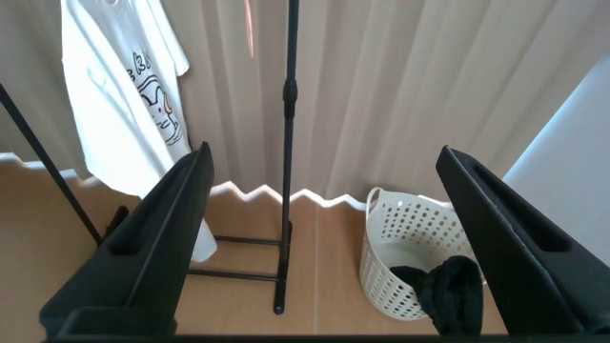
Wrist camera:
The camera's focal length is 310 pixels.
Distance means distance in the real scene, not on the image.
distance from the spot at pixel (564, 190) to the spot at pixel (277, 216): 1.12 m
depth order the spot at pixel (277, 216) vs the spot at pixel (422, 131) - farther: the spot at pixel (277, 216)
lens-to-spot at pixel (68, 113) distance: 1.24 m
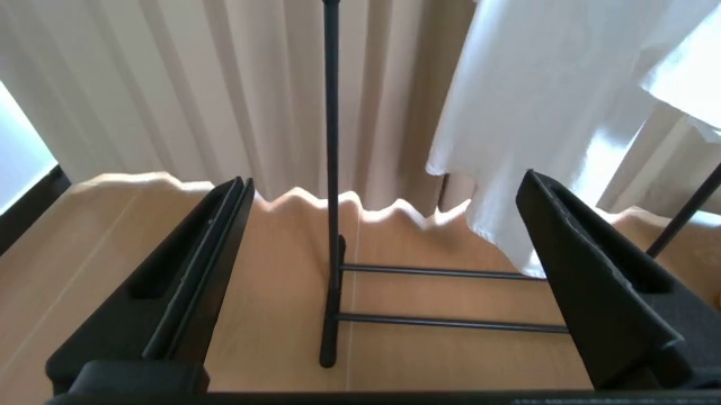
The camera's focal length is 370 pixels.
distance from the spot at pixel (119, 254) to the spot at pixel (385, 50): 1.01 m
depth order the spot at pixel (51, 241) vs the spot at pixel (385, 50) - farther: the spot at pixel (51, 241)
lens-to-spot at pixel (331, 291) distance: 0.99 m
